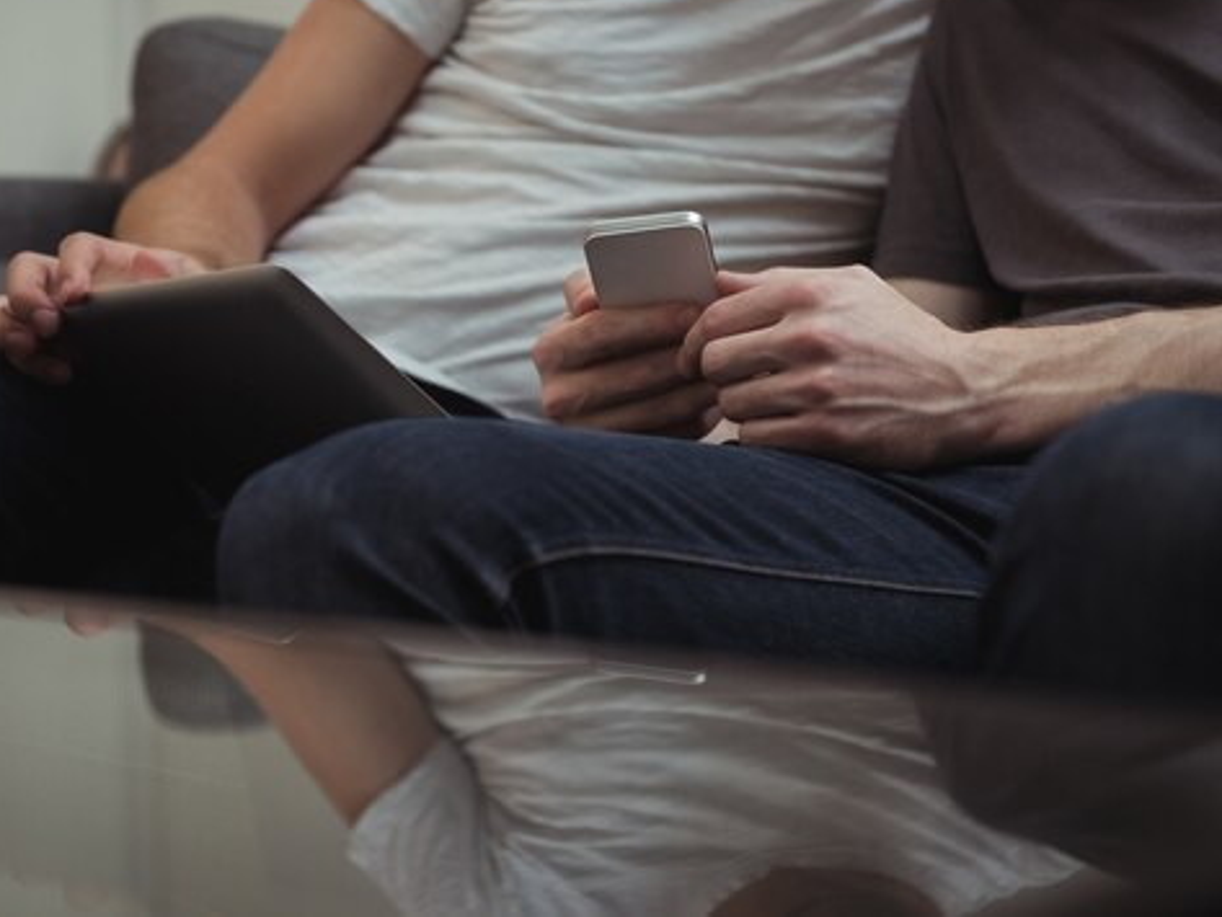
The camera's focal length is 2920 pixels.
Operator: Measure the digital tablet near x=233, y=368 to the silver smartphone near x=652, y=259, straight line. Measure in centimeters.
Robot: 21.9
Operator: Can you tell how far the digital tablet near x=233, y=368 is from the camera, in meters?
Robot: 1.440
